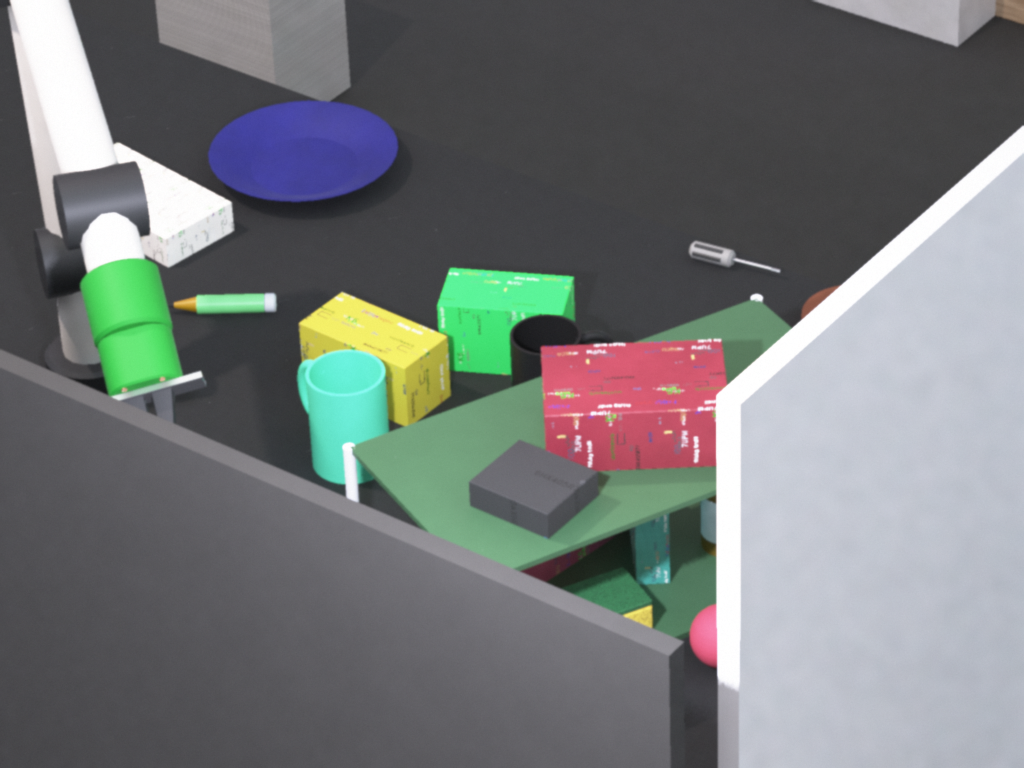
What is the distance between the camera and the mug at pixel column 343, row 407?
approx. 3.46 meters

Compute the depth of the box at pixel column 392, row 344 in camera coordinates.
approx. 3.57 meters

The spot at pixel column 830, row 367 or the spot at pixel column 677, row 302: which one is nearer the camera?
the spot at pixel column 830, row 367

What distance is the spot at pixel column 362, row 412 from the camera at?
approx. 3.47 meters

Depth estimate for the marker at pixel column 228, row 303, please.
approx. 3.74 meters

Which is farther away in this picture, the spot at pixel column 585, row 265 or the spot at pixel column 627, row 468?
the spot at pixel column 585, row 265

depth of the spot at pixel column 381, row 359
approx. 3.56 meters

How far does the camera sit from the spot at pixel column 867, row 755?
approx. 3.18 meters

